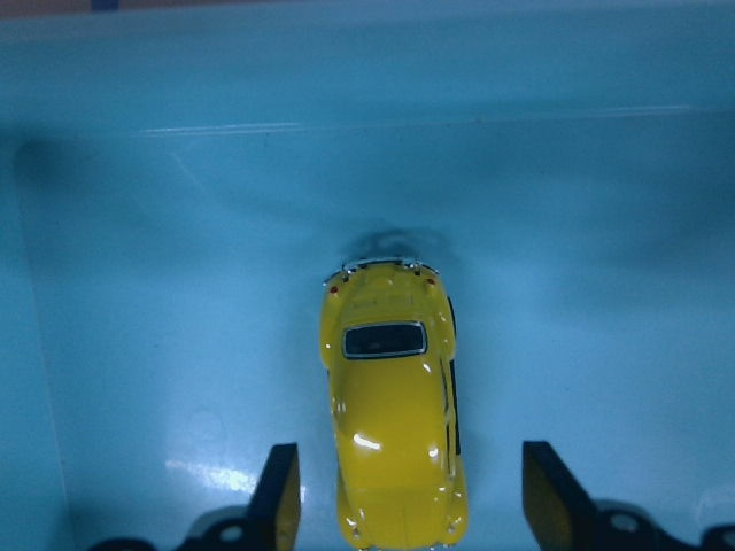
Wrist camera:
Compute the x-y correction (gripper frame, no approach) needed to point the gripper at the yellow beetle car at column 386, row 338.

You'd move 0.3 in to the left and 1.5 in up.

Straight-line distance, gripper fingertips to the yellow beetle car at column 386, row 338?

Around 1.5 in, I'd say.

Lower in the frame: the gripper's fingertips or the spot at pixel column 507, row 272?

The gripper's fingertips are lower in the frame.

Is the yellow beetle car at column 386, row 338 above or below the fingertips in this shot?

The yellow beetle car at column 386, row 338 appears above the fingertips in the shot.

